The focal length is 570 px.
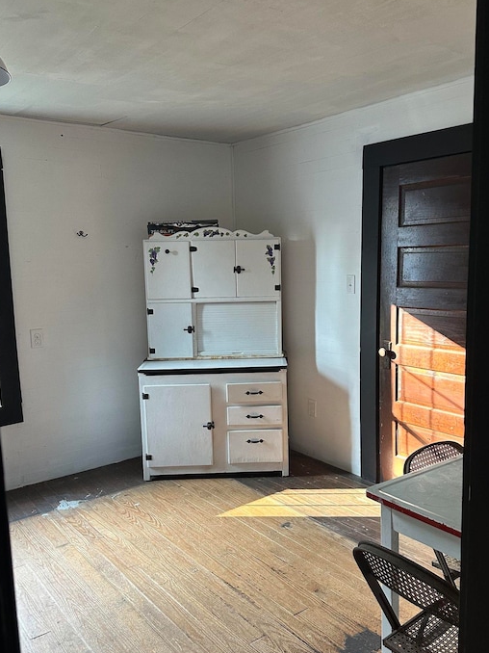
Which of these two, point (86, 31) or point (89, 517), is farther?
point (89, 517)

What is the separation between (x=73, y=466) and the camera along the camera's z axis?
3996mm

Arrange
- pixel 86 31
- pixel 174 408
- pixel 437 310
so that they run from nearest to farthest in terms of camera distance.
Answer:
pixel 86 31 → pixel 437 310 → pixel 174 408

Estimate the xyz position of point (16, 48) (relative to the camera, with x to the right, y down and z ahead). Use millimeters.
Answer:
(-931, -1137, 2380)

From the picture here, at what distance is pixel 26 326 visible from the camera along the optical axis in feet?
12.3

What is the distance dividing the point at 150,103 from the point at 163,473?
234cm

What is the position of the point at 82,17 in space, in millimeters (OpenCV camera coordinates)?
(-576, -1097, 2061)

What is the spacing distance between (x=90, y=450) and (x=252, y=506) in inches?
52.7

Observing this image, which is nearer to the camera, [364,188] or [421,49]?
[421,49]

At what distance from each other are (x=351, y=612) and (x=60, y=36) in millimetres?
2606

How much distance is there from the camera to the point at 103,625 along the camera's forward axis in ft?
7.77

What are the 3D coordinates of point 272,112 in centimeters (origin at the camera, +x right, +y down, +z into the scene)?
(18, -133, 355)

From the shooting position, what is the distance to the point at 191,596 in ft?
8.30

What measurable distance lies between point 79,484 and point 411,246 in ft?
8.57

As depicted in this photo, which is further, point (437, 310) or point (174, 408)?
point (174, 408)

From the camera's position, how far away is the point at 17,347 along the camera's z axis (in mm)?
3713

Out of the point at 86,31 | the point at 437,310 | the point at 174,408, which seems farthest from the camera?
the point at 174,408

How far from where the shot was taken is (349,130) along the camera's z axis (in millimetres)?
3581

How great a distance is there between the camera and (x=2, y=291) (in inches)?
142

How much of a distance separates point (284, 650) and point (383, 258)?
7.21 feet

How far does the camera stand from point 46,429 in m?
3.86

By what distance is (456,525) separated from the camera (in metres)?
1.47

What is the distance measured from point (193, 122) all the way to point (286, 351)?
1.75 m
